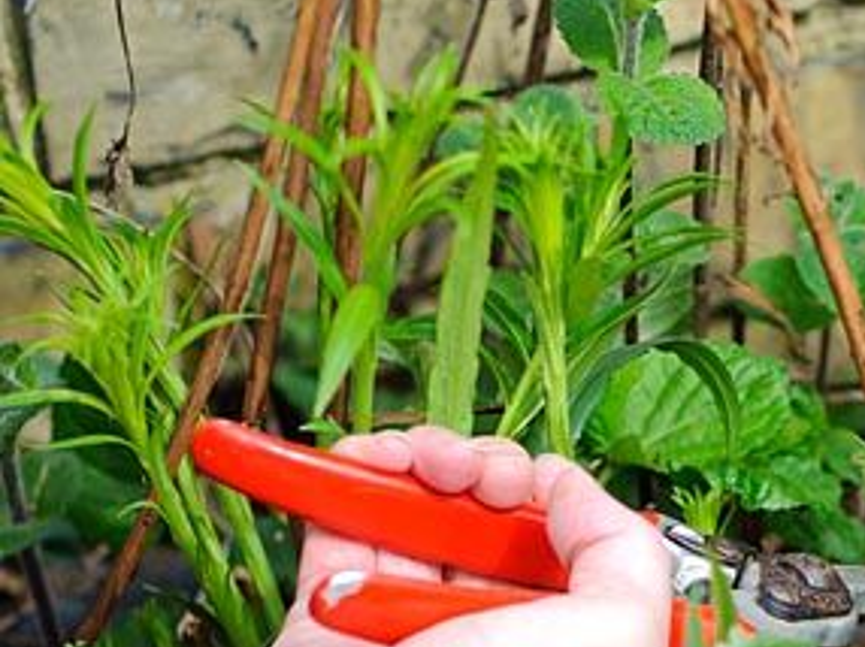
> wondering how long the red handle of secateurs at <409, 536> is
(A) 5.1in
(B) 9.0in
A
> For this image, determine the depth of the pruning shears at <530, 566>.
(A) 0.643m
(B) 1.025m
B
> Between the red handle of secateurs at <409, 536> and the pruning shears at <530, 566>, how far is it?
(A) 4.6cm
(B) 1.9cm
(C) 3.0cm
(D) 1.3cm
C
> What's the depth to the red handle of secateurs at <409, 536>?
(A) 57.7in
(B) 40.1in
B
